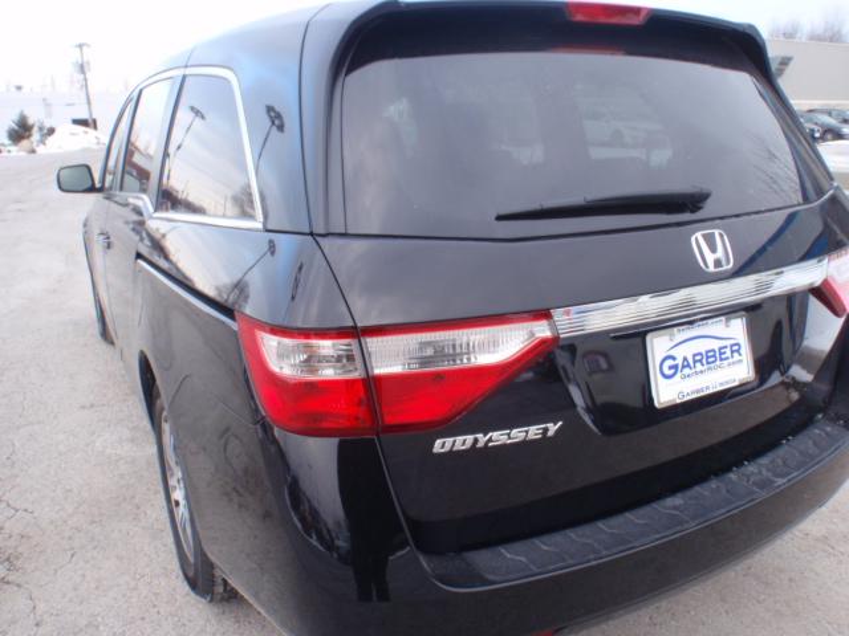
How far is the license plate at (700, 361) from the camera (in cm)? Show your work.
Opposite edges: (649, 372), (751, 348)
Real size ≈ 22.8 cm
Size in the image = √((751 − 649)² + (372 − 348)²) = 105 px
Focal length ≈ 690 px
Depth = focal length × real size ÷ size in the image = 690 × 22.8 ÷ 105 = 149.8 cm
